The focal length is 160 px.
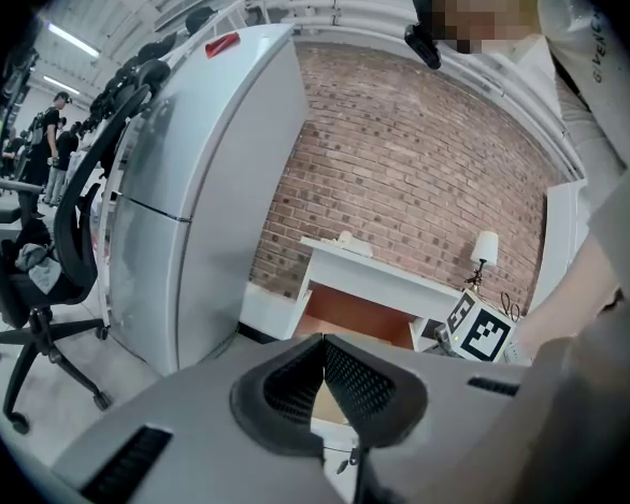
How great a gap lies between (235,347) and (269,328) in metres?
0.238

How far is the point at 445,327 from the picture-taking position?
0.184m

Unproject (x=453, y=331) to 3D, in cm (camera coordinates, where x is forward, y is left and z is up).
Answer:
(16.0, -18.2, -10.5)

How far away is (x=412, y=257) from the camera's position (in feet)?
2.778

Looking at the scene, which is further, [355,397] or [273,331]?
[273,331]

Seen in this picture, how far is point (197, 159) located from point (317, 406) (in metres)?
0.644

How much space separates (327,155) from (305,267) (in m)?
0.679

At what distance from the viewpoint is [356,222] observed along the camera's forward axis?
2.903 ft

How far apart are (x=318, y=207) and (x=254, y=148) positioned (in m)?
0.465

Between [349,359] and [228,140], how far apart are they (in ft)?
1.968

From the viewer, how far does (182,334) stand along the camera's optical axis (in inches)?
18.30

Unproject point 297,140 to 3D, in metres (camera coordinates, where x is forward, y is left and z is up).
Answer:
(0.912, 0.115, 0.706)

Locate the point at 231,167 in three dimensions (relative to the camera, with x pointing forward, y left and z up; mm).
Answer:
(483, 281, 287)

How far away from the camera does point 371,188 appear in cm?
86.5

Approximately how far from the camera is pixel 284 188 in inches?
36.71

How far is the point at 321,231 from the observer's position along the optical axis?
91.2 cm

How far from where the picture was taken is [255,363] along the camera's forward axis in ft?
0.200

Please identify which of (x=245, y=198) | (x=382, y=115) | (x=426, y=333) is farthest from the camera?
(x=382, y=115)

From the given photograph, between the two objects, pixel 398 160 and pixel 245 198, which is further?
pixel 398 160

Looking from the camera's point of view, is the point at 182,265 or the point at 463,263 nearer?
the point at 182,265

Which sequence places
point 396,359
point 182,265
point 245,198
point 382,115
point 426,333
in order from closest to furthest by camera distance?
point 396,359 → point 182,265 → point 245,198 → point 426,333 → point 382,115

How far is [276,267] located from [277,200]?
399 millimetres

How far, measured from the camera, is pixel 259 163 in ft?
2.063
